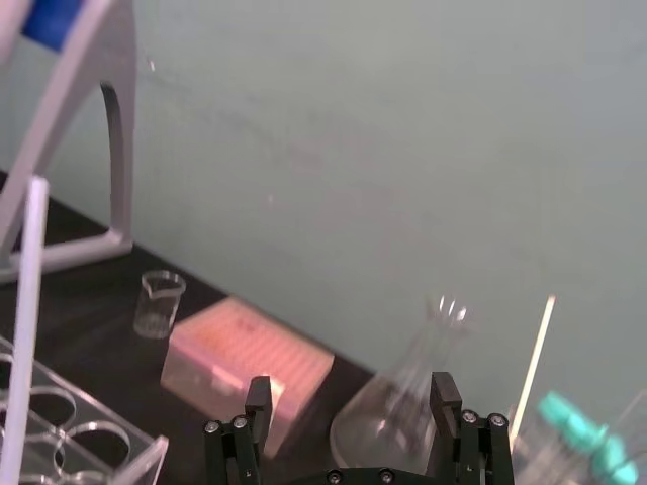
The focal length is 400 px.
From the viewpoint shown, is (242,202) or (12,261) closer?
(12,261)

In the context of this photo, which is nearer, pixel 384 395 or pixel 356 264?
pixel 384 395

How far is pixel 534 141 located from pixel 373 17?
0.312 metres

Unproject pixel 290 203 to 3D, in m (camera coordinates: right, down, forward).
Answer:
(-0.067, -0.083, 0.729)

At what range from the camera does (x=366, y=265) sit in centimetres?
70.5

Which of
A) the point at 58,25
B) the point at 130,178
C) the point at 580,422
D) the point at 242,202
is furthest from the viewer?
the point at 242,202

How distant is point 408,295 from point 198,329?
1.451 ft

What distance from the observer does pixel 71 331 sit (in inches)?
13.49

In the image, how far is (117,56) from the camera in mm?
359

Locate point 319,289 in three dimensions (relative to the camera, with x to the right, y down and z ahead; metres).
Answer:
(-0.014, 0.076, 0.744)

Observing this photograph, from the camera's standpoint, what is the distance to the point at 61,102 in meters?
0.335

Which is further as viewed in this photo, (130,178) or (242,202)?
(242,202)

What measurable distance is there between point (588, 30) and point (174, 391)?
671 millimetres

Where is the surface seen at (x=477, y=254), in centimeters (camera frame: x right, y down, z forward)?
(24.2, 0.8, 64.0)

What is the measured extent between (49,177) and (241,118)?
513mm

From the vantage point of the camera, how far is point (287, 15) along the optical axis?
0.661 meters

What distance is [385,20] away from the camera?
615 mm

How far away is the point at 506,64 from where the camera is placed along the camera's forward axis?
1.888 feet

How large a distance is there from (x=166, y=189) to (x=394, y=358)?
56.0 cm

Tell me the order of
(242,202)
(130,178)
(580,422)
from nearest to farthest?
(580,422), (130,178), (242,202)

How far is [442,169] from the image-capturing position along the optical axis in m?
0.632

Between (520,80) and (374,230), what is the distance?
314 mm

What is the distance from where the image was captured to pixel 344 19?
0.634m
